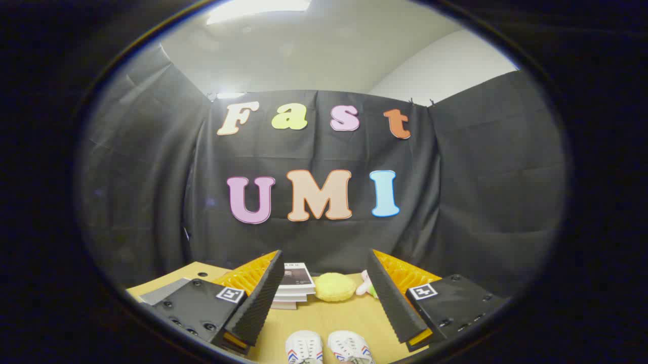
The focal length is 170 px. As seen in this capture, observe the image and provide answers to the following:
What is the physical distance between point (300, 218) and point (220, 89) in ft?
4.933

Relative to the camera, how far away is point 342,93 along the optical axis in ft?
3.541

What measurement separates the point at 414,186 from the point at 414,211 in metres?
0.178

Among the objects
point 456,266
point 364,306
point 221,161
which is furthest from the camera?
point 221,161

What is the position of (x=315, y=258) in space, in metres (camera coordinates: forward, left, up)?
(0.888, 0.070, -0.465)

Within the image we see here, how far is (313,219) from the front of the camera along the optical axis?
3.019 ft

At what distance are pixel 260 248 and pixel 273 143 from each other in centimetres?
75.1

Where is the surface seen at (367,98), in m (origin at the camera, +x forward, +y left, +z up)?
(1.076, -0.308, 0.791)

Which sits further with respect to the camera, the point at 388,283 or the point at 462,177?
the point at 462,177

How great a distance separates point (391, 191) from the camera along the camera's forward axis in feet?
3.131

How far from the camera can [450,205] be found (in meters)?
0.851

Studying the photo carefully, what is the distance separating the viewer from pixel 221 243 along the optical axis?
82.5 cm

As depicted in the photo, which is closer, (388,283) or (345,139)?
(388,283)

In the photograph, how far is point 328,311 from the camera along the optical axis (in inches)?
16.82

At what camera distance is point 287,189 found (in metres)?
0.939

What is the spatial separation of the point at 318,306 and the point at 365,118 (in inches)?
48.73

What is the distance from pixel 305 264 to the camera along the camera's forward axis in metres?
0.877

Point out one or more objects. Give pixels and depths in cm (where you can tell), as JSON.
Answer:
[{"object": "yellow round cushion", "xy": [334, 286], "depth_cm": 50.5}, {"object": "wooden table", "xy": [324, 318]}]
